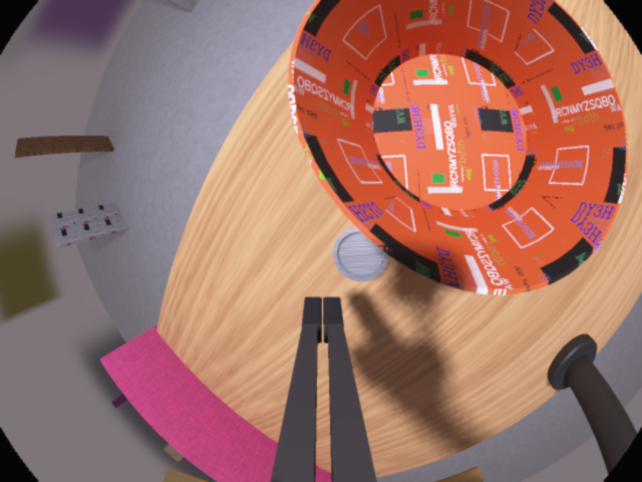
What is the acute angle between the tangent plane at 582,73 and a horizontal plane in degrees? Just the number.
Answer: 74
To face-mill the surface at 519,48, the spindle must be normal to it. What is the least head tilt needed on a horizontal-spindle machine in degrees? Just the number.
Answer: 16
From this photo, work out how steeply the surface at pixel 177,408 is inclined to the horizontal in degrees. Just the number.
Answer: 90
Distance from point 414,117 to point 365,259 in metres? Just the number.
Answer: 0.143
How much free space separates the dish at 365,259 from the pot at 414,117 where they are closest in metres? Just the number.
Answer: 0.043
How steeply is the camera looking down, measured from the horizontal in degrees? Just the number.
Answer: 68
